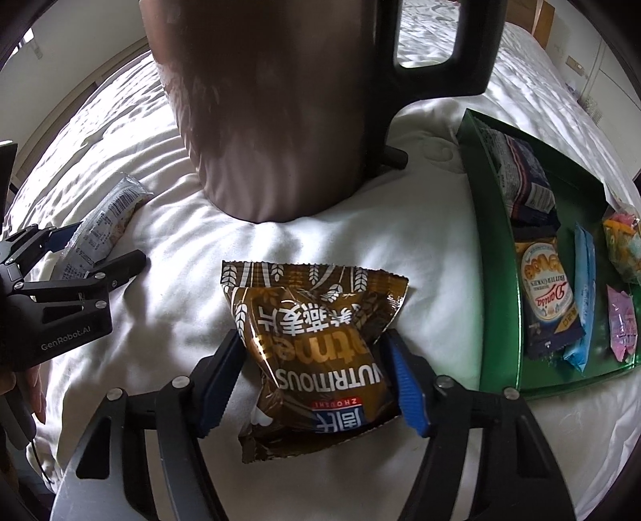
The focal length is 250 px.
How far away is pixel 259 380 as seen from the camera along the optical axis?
10.7 centimetres

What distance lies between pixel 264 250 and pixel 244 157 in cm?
5.6

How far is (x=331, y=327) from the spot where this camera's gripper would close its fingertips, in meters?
0.04

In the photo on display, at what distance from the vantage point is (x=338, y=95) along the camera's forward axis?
0.10 metres

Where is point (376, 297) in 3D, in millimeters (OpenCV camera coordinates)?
(29, 13, 110)

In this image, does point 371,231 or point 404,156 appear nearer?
point 371,231

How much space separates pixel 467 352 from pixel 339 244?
0.09 metres

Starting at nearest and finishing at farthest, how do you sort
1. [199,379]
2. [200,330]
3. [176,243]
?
[199,379], [200,330], [176,243]

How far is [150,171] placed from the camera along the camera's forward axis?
0.578 feet

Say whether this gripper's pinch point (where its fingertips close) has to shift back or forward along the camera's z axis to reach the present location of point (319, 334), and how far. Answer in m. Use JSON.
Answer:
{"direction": "back", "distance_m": 0.034}

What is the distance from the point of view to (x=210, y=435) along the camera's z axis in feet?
0.31

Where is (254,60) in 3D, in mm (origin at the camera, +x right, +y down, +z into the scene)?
(-23, -85, 72)

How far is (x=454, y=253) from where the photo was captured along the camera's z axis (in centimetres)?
12.7

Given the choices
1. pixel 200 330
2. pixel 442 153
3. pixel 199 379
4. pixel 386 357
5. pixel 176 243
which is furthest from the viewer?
pixel 442 153

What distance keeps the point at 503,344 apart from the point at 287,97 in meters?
0.16

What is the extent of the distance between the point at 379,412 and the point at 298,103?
0.453 ft

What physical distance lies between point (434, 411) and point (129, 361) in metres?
0.16

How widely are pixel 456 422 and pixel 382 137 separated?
0.16 m

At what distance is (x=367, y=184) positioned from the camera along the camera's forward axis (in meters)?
0.17

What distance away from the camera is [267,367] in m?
0.09

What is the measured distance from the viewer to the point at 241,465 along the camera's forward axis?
8.9 centimetres

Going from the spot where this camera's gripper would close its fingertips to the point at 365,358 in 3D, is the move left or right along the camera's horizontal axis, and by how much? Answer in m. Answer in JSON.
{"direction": "right", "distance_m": 0.020}

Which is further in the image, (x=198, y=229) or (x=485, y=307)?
(x=198, y=229)

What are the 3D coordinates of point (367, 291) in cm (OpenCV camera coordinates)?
(2.5, 1.0, 11.1)

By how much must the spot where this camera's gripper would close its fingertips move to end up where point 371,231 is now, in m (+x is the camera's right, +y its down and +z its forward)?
(0.033, -0.058, 0.009)

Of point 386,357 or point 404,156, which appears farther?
point 404,156

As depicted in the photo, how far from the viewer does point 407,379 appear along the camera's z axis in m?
0.08
